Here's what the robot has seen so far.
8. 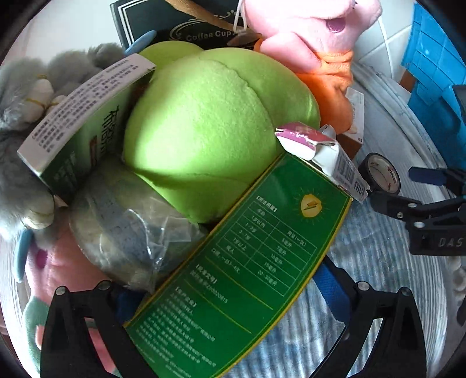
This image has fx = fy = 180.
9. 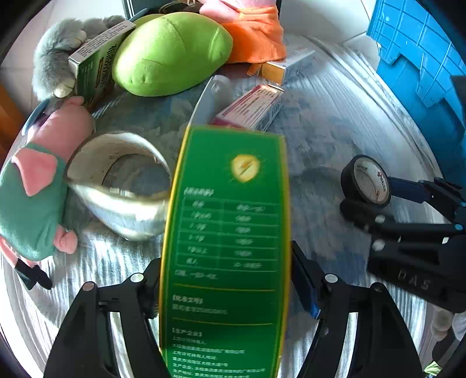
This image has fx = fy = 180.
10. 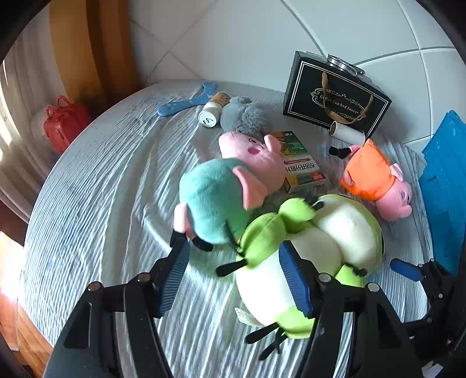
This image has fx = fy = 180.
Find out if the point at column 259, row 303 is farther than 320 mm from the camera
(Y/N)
N.
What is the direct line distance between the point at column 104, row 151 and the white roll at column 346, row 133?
604 mm.
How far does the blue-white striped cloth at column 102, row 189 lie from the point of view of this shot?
278 mm.
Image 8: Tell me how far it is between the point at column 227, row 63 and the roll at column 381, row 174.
198 mm.
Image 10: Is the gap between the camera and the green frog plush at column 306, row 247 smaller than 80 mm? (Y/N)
N.
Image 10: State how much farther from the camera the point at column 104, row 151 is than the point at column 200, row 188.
135 mm.
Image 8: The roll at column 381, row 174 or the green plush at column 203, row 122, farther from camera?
The roll.
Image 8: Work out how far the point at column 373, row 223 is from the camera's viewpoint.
129 mm.
